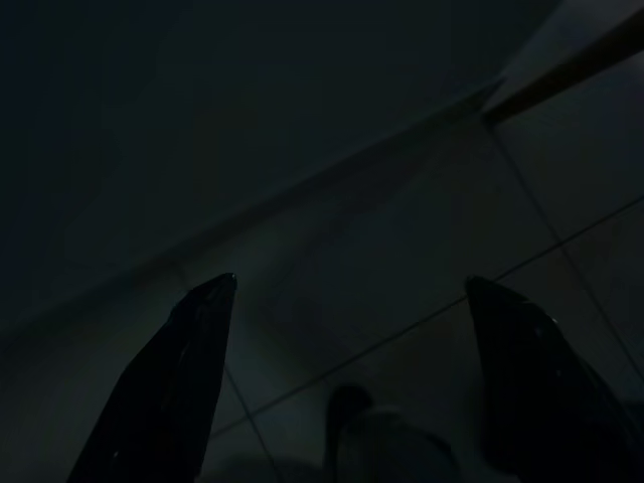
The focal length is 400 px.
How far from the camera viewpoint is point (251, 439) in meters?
0.597

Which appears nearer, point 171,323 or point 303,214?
point 171,323

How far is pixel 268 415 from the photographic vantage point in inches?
23.73

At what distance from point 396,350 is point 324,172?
29.6 cm

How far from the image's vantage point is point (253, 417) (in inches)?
23.69

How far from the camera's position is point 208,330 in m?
0.087

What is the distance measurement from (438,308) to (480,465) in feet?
0.788

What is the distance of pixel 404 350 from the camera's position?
618 millimetres

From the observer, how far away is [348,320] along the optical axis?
621 mm

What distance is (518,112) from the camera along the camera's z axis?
62.0 centimetres

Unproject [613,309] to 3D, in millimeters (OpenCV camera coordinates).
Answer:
(467, 107, 639)

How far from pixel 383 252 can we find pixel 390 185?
0.107m

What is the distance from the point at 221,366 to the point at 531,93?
2.021ft

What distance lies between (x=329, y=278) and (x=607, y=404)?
22.29 inches

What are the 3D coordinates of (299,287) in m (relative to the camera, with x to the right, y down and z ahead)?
(-0.035, 0.069, 0.627)

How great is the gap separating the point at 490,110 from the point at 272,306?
476mm

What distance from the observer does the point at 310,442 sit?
60.0 centimetres

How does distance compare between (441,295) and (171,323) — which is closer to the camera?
(171,323)

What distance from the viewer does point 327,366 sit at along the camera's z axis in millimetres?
613

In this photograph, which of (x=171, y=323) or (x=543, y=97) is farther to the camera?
(x=543, y=97)

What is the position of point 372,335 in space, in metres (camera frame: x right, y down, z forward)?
(0.078, 0.142, 0.618)
